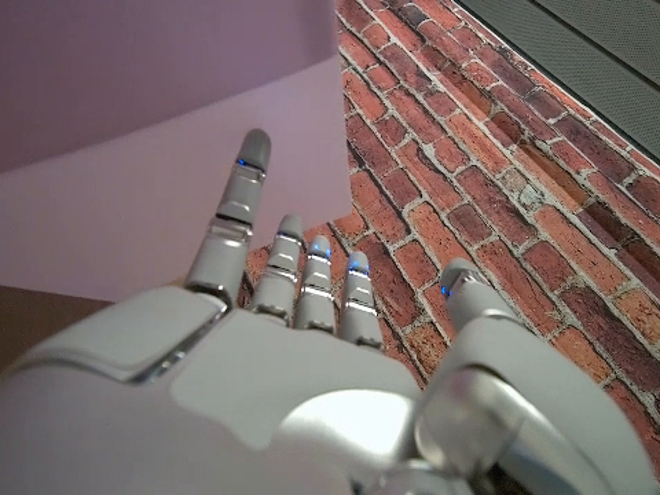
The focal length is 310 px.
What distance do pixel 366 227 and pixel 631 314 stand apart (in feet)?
1.67

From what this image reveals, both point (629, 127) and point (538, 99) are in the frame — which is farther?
point (629, 127)

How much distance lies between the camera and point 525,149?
2.175 ft

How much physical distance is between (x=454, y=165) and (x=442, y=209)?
11.1cm

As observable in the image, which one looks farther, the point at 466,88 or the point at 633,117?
the point at 633,117

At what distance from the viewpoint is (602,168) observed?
0.61m

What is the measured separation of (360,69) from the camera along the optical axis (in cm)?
85.9

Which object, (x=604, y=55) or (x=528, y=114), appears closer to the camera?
(x=528, y=114)

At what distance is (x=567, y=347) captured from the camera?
0.50m

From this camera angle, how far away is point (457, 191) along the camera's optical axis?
25.68 inches

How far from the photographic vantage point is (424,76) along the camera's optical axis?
0.80 meters

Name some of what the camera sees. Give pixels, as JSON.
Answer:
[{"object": "lilac sheet", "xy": [80, 153]}]

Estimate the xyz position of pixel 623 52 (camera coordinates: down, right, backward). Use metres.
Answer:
(-0.677, 1.106, -1.080)

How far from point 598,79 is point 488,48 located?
0.79 metres

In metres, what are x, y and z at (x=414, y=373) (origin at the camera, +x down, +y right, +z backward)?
(0.209, 0.153, -0.533)

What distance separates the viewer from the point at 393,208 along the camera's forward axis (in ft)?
2.18

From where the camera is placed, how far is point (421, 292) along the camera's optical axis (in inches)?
22.96

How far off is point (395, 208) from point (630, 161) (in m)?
0.51
